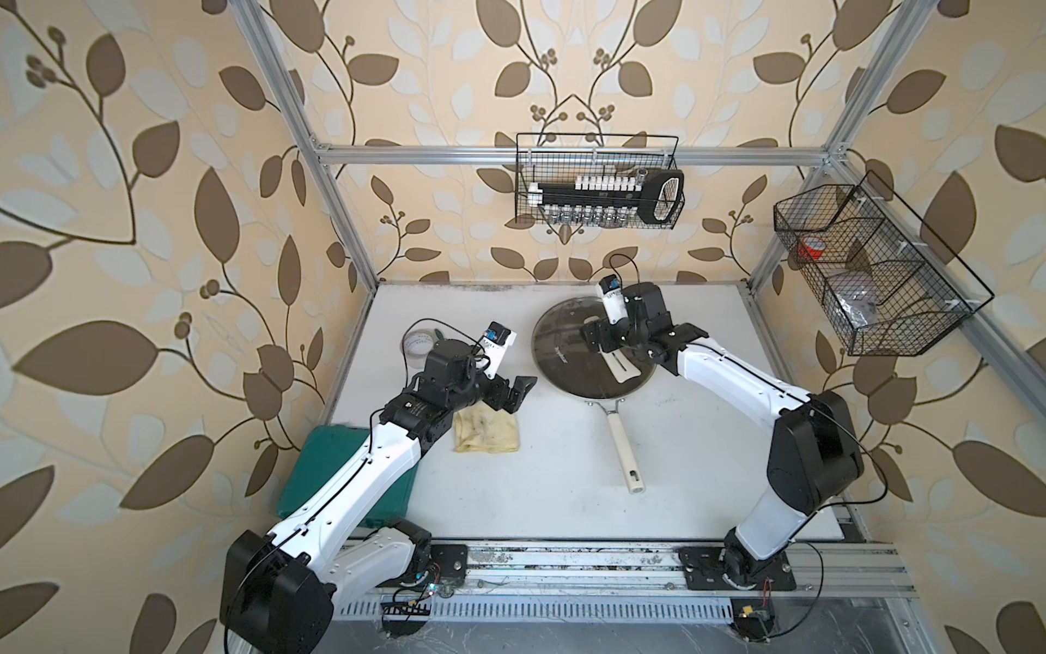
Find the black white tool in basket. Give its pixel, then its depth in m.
(592, 198), 0.847 m
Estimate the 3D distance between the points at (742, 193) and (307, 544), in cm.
112.6
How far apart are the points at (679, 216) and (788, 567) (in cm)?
71.7
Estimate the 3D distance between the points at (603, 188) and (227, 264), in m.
0.716
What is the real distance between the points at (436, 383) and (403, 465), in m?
0.119
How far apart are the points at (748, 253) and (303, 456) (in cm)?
126.0
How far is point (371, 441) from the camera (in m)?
0.508
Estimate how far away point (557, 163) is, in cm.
93.6
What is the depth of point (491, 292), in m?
1.214
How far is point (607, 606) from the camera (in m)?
0.714
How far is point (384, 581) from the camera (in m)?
0.591
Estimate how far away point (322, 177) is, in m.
0.966
